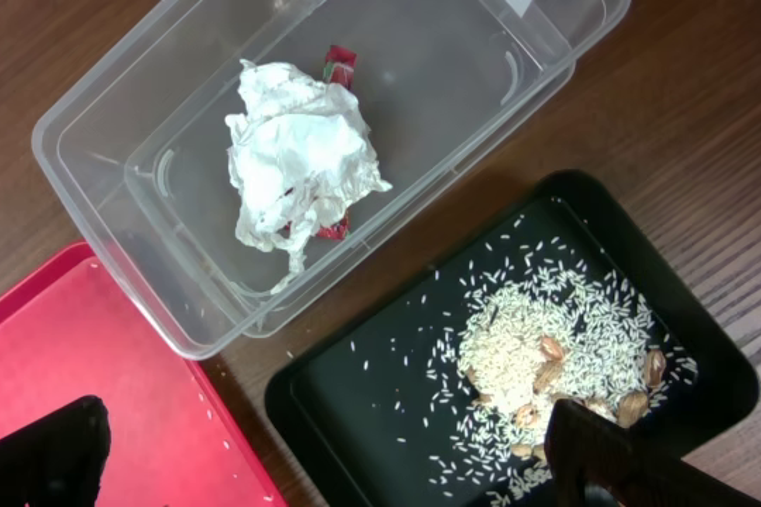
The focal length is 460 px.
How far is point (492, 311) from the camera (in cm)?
33.4
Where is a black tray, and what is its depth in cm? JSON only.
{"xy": [338, 423], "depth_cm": 35.0}
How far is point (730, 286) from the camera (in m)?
0.31
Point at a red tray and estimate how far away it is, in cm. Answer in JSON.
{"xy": [59, 344], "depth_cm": 38.7}
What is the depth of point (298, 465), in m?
0.35
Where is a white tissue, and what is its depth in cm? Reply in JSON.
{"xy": [300, 152], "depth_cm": 31.3}
